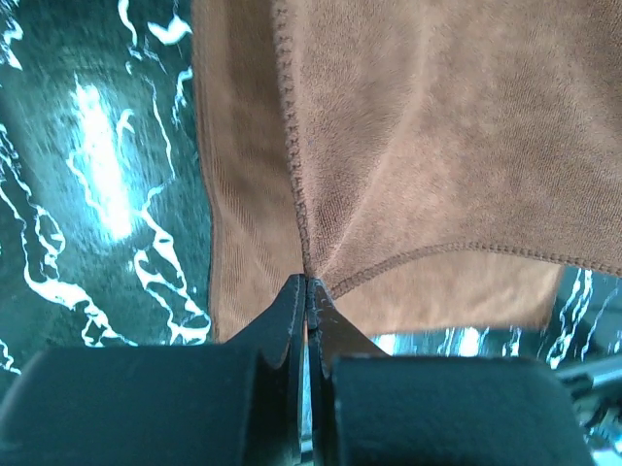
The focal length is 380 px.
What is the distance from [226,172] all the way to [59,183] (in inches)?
3.22

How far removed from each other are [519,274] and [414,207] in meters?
0.149

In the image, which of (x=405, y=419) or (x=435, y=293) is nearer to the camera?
(x=405, y=419)

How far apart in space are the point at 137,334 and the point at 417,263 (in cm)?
19.2

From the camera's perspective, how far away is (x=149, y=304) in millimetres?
229

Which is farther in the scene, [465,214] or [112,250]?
[465,214]

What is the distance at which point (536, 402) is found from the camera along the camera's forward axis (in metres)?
0.032

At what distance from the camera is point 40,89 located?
0.550 ft

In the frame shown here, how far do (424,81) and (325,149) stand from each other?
0.073 m

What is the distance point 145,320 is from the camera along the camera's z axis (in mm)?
233

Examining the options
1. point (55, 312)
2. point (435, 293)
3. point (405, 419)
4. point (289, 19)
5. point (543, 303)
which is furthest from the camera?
point (543, 303)

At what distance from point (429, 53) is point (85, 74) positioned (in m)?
0.166

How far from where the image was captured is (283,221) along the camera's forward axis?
226 millimetres

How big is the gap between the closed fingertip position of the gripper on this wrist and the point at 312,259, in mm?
16

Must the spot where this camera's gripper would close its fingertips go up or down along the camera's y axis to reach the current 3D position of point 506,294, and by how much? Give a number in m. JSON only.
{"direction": "down", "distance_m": 0.030}

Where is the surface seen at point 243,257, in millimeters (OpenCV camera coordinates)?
(-42, 13, 230)

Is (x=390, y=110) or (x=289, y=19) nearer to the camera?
(x=289, y=19)

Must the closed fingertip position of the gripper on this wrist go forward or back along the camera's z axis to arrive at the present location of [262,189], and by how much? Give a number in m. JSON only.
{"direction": "forward", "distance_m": 0.066}

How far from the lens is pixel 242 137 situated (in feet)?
0.659

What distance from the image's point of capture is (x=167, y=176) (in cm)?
20.0

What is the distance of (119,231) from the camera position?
0.672 ft

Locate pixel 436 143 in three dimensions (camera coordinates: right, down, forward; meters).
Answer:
(0.071, -0.054, 0.217)

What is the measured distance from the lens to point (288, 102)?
0.162m

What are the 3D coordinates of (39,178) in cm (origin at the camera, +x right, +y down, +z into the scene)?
(-13.3, -2.9, 18.3)

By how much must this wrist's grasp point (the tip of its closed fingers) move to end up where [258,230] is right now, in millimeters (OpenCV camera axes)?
(-30, -23, 75)

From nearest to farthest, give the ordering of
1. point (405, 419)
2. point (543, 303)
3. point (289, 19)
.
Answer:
1. point (405, 419)
2. point (289, 19)
3. point (543, 303)

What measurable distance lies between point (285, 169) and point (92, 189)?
10.0cm
